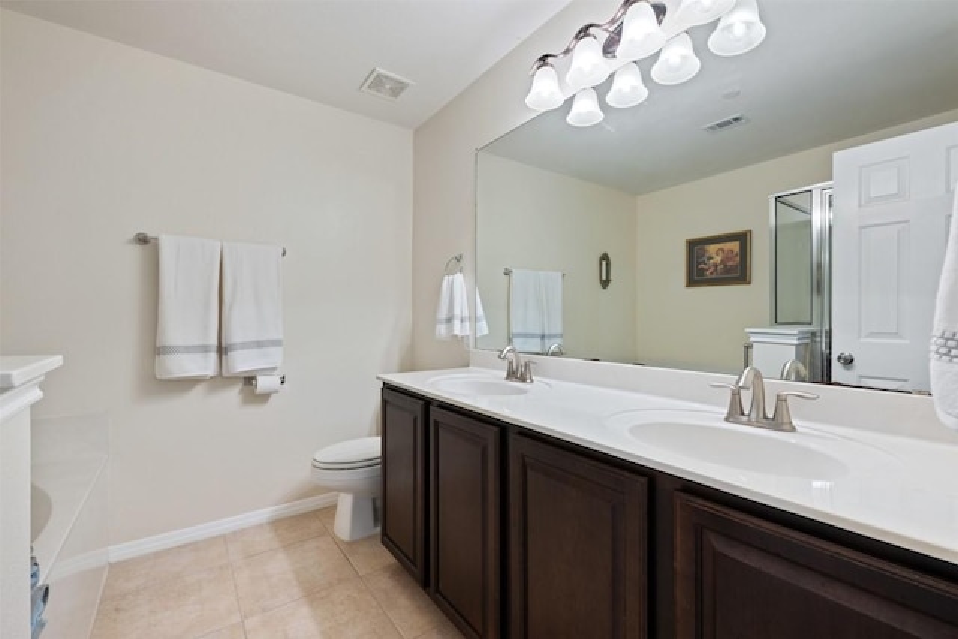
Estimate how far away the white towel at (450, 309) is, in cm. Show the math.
Edge pixels: (456, 272), (456, 337)
Real span ≈ 36.9 cm
Span in pixels = 337 - 272 = 65 px
Focal length ≈ 400 px
Depth = focal length × real span / span in pixels = 400 × 36.9 / 65 = 227.1 cm
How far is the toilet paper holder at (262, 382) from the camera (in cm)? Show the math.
Edge pixels: (244, 382), (285, 382)
Real span ≈ 22.7 cm
Span in pixels = 285 - 244 = 41 px
Depth = focal length × real span / span in pixels = 400 × 22.7 / 41 = 221.5 cm
